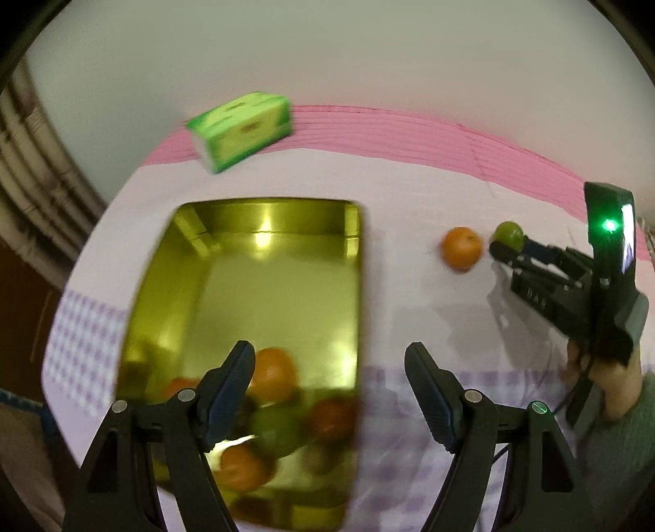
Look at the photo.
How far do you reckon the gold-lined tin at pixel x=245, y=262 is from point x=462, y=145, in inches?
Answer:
14.2 inches
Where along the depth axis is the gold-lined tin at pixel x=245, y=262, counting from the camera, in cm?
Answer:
22.5 centimeters
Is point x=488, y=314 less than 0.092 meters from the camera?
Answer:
no
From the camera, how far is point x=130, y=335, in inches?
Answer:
5.8 inches
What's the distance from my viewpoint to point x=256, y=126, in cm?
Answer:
28.1 centimeters
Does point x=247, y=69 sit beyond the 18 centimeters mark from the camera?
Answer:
yes
